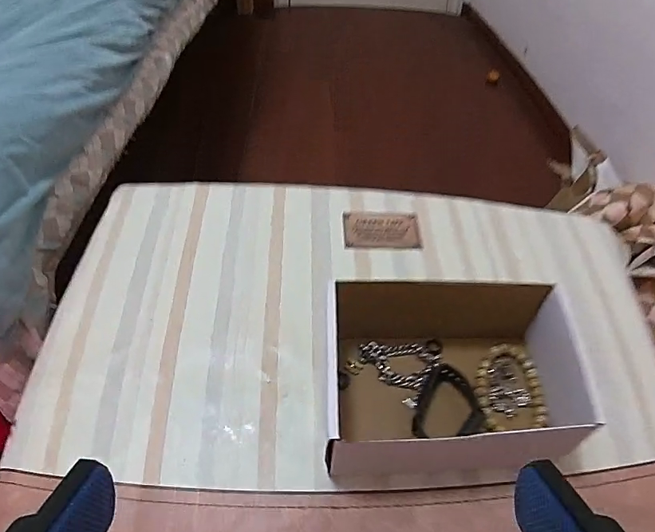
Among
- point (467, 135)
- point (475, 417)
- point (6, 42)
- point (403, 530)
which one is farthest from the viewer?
point (467, 135)

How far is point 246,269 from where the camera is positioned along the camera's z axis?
0.442 meters

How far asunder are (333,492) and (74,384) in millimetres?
226

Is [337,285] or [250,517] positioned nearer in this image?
[250,517]

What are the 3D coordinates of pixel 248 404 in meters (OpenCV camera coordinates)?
(-0.059, 0.103, 0.352)

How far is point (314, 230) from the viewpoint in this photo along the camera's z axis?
47.8 cm

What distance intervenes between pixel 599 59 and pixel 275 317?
128.1cm

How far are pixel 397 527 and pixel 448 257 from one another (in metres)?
0.259

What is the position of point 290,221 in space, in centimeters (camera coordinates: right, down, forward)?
(-3.7, -4.5, 48.5)

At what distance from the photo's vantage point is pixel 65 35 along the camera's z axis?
566 millimetres

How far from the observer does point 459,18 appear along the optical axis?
2218 millimetres

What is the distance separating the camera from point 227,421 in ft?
1.124

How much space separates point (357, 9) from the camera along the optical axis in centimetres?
220.1

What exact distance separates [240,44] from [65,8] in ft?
4.340

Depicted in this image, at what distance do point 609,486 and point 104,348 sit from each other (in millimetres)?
430

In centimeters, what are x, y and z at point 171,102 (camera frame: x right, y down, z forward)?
(-51.2, -55.7, 152.0)

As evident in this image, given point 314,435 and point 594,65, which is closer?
point 314,435

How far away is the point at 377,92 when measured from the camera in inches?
62.41

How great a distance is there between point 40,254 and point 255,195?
253mm

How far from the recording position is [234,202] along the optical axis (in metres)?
0.502

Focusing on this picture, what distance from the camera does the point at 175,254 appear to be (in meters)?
0.452

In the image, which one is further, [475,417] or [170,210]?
[170,210]

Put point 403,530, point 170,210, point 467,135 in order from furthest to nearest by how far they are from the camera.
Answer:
point 467,135 > point 170,210 > point 403,530
